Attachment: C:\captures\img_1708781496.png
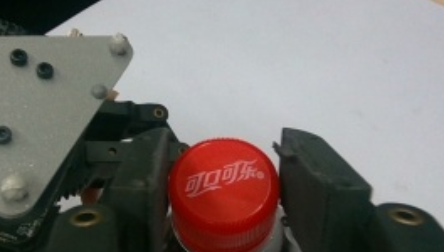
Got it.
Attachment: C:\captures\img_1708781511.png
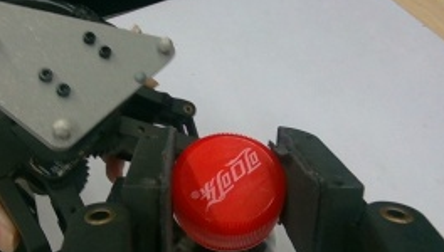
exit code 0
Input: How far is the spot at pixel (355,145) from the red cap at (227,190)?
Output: about 12 in
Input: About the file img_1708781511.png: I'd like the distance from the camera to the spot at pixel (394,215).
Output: about 3 in
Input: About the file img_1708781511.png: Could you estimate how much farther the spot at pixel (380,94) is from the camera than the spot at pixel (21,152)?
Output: about 10 in
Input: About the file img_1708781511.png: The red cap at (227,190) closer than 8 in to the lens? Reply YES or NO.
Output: YES
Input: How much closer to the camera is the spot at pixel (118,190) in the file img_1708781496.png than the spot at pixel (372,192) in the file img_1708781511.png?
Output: 10 in
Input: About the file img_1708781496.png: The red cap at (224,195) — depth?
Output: about 3 in
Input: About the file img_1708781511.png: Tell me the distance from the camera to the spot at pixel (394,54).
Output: about 17 in
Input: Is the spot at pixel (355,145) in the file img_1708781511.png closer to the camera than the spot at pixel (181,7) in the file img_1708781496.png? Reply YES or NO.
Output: YES
